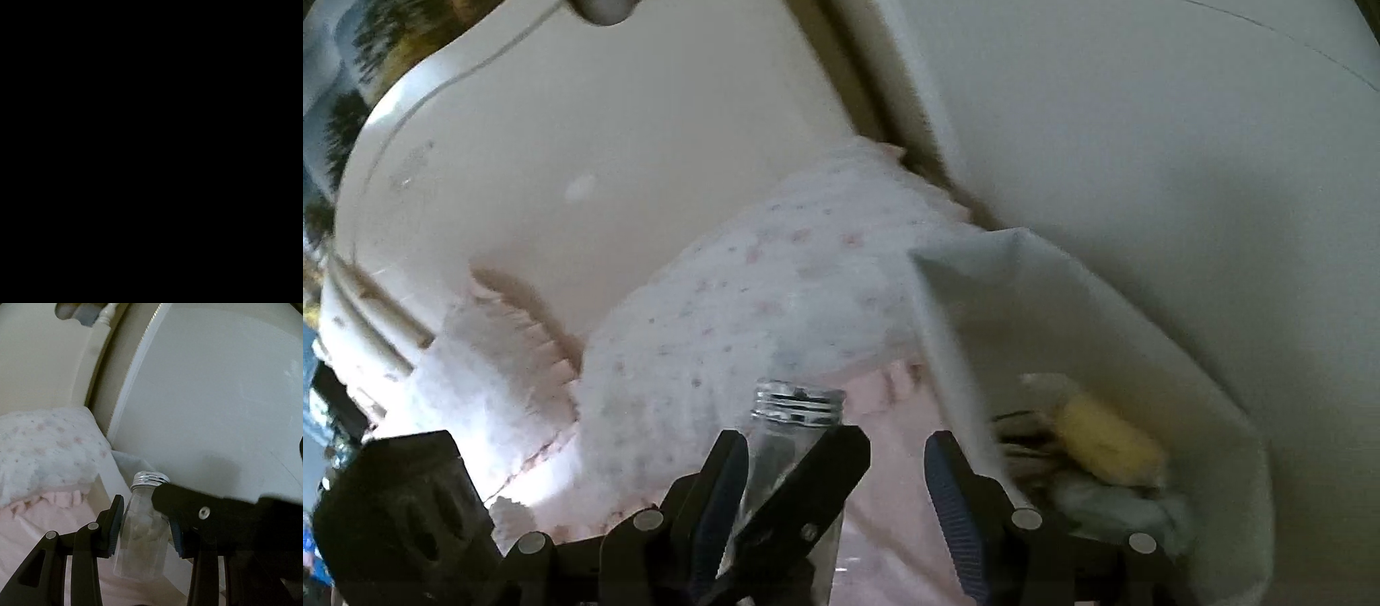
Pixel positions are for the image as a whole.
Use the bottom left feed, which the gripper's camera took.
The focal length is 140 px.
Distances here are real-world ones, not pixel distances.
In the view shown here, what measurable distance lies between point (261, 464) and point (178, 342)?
0.405 m

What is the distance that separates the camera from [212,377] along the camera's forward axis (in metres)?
0.298

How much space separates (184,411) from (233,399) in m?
0.138

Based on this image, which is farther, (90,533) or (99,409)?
(99,409)

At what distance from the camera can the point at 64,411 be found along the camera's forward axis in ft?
1.085

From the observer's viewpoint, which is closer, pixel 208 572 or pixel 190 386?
pixel 208 572

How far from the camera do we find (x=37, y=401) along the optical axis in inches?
14.37

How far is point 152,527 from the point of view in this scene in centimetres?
8.5

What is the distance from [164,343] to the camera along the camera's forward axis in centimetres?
35.6

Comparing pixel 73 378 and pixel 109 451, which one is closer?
pixel 109 451

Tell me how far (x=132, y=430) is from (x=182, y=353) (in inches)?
12.38

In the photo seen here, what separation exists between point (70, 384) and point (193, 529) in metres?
0.569

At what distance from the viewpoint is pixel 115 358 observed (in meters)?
0.500

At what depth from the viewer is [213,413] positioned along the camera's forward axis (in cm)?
31.7

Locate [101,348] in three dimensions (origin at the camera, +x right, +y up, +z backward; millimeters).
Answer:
(-182, 404, -402)

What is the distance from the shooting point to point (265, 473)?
0.805 ft

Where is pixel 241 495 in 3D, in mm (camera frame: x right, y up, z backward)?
(226, -99, -291)
